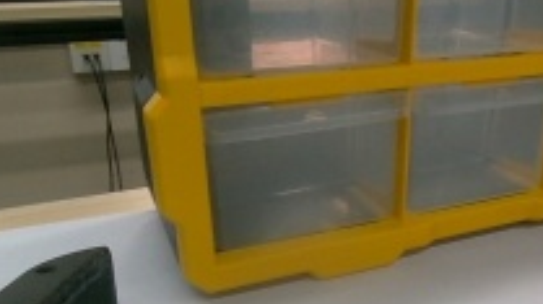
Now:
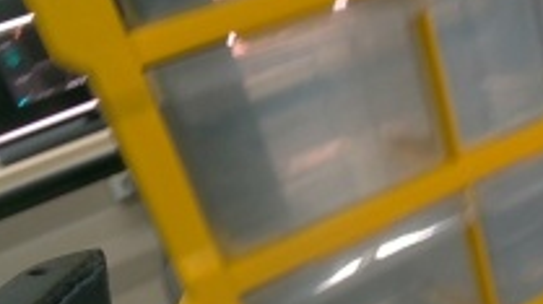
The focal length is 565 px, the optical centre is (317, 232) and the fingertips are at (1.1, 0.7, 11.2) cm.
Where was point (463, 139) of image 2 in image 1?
[418, 51]
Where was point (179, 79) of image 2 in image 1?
out of view
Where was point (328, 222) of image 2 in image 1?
[290, 75]
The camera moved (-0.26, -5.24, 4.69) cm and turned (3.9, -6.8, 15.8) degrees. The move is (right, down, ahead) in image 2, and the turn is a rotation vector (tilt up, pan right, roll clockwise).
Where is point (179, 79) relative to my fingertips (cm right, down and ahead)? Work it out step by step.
Same point in image 1: out of view, so can't triangulate
Estimated depth ≈ 20.0 cm
Right of the camera = (x - centre x) × depth / focal length = (179 - 317) × 20.0 / 565 = -4.9 cm
Down from the camera = (y - centre y) × depth / focal length = (79 - 232) × 20.0 / 565 = -5.4 cm
From the fingertips = (right, down, depth) - fingertips = (-4.9, -5.4, 20.0) - (1.1, 0.7, 11.2) = (-6.0, -6.1, 8.8) cm
Between the fingers? no
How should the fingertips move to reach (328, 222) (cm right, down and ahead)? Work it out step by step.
Same point in image 1: (290, 75)
Lens distortion: small
Corrected for the turn = (290, 75) rotated by (-3.9, 6.8, -15.8) degrees = (320, 120)
Shift in y = 120 - 222 = -102 px
Pixels from centre = 120 - 232 = -112 px
Depth = (focal length × move down - pixels from centre × move ahead) / shift = (565 × (-5.24) - (-112) × 4.69) / (-102) = (-2960.6 - (-525.28)) / (-102) = -2435.32 / (-102) = 23.9 cm
Right of the camera = (x - centre x) × depth / focal length = (328 - 317) × 23.9 / 565 = 0.5 cm
Down from the camera = (y - centre y) × depth / focal length = (222 - 232) × 23.9 / 565 = -0.4 cm
From the fingertips = (right, down, depth) - fingertips = (0.5, -0.4, 23.9) - (1.1, 0.7, 11.2) = (-0.6, -1.1, 12.7) cm
Between the fingers? no
